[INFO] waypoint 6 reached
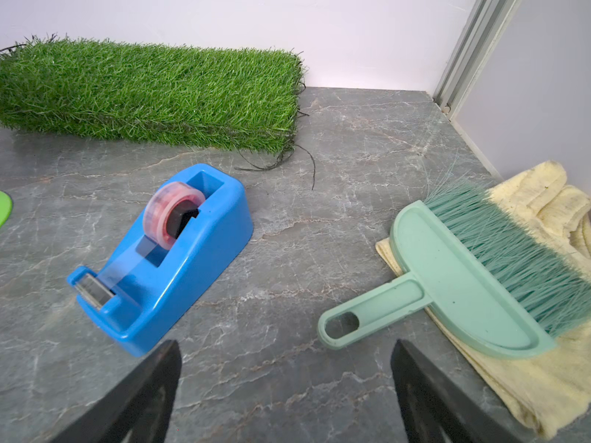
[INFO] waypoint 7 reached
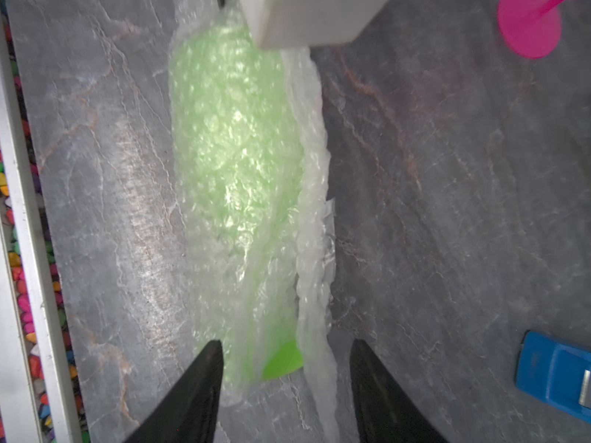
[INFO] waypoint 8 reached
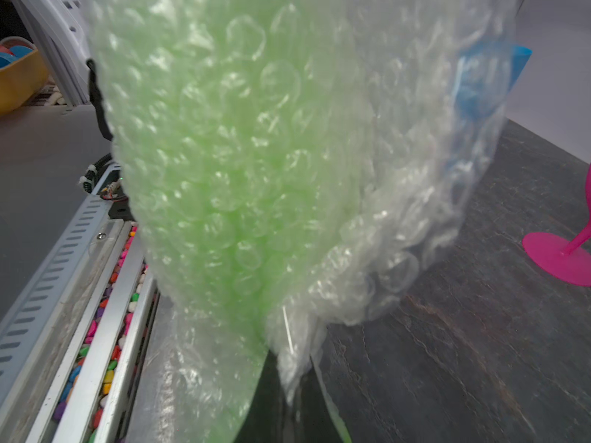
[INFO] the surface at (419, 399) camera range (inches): 8.1
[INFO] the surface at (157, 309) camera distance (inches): 9.7
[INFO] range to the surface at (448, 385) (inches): 8.4
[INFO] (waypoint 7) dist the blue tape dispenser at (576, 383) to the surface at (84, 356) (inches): 15.0
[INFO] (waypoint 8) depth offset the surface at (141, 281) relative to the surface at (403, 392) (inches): 2.5
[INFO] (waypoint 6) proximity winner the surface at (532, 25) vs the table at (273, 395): table at (273, 395)
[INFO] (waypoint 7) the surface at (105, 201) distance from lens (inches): 7.2
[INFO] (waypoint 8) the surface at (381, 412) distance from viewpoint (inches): 7.8
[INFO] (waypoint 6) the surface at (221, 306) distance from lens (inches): 6.8
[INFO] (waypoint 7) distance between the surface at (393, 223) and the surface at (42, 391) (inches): 11.8
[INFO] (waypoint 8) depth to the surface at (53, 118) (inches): 20.3
